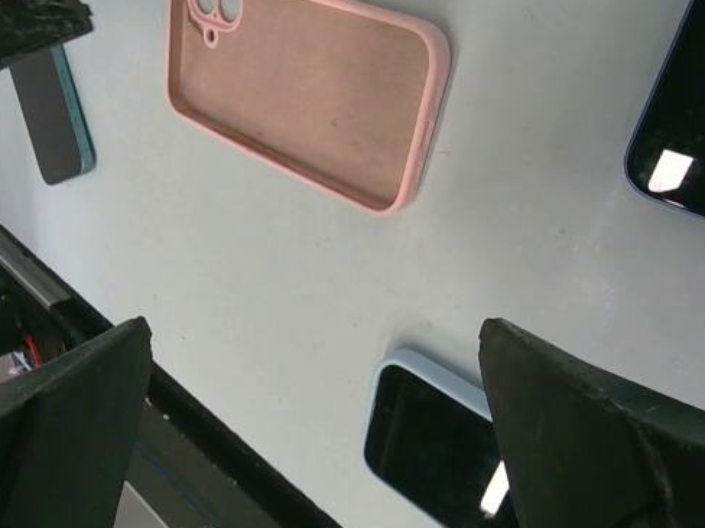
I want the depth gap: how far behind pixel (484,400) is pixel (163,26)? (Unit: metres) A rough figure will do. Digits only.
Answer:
0.06
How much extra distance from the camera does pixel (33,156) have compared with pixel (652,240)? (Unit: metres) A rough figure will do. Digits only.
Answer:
0.25
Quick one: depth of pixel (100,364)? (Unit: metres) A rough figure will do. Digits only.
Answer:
0.11
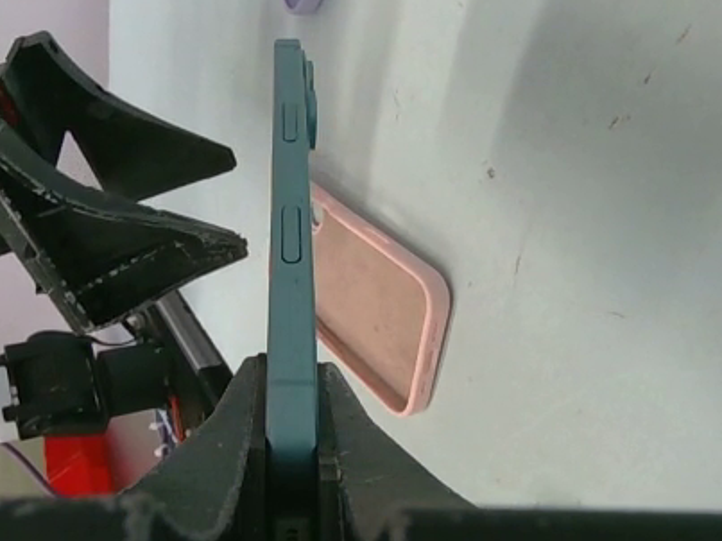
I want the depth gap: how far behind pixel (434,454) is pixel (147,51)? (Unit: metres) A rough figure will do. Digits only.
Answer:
0.28
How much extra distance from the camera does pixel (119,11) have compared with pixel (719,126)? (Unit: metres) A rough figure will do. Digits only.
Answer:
0.47
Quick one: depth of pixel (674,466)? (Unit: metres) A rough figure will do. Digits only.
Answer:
0.23
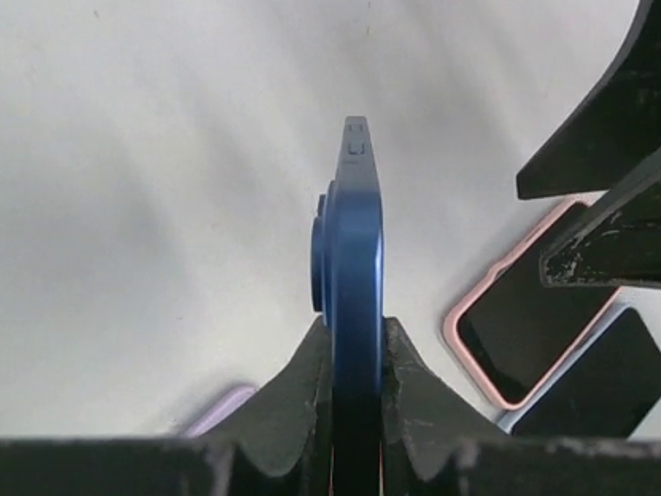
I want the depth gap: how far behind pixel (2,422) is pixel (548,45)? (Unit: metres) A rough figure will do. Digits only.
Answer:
0.16
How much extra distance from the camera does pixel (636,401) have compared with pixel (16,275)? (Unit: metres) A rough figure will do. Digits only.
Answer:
0.11
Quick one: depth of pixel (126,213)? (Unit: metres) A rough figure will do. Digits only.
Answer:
0.33
